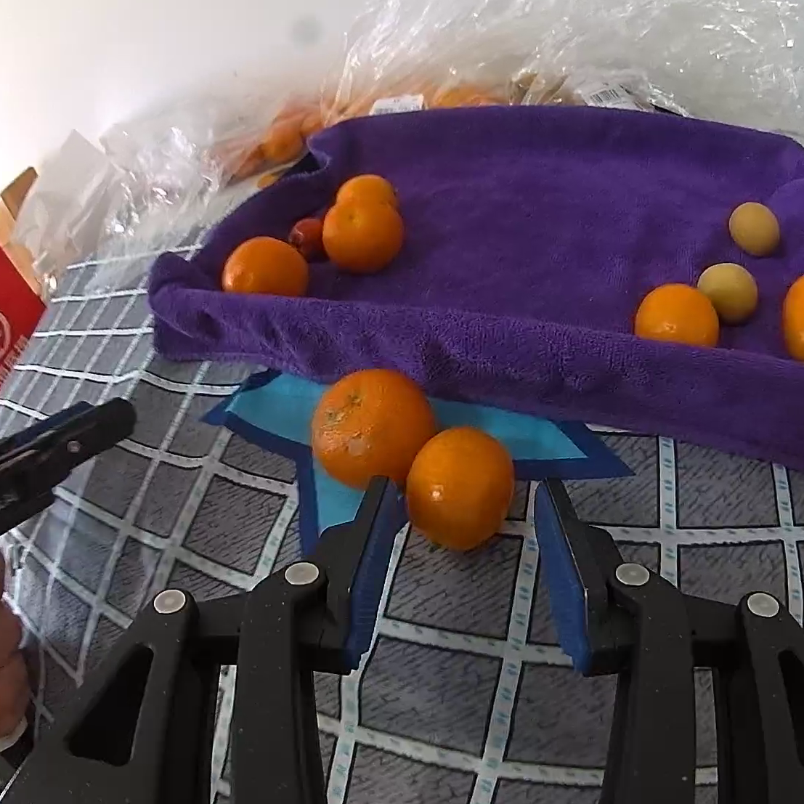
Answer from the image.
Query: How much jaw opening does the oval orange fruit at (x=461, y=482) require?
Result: 3.0 centimetres
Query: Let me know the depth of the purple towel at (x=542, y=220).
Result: 22.0 centimetres
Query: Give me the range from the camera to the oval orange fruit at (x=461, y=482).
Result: 11.9 centimetres
